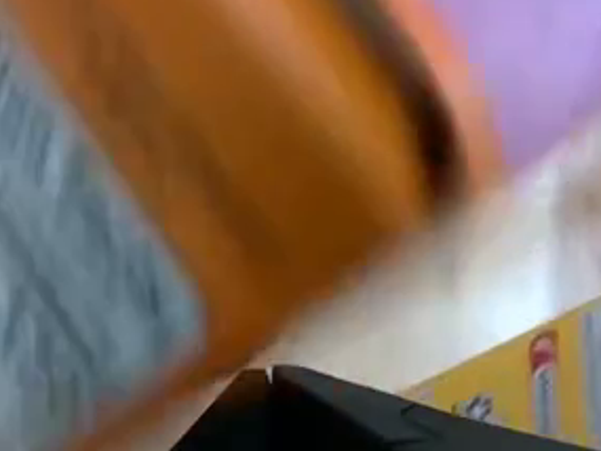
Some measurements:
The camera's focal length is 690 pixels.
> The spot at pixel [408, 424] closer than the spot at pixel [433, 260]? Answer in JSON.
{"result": true}
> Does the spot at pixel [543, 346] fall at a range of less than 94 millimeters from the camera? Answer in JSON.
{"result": false}
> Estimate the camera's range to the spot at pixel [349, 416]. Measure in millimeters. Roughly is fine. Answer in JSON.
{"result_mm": 75}
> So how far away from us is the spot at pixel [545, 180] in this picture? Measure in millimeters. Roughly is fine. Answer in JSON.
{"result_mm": 308}
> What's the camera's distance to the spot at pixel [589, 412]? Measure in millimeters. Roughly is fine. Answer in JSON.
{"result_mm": 123}
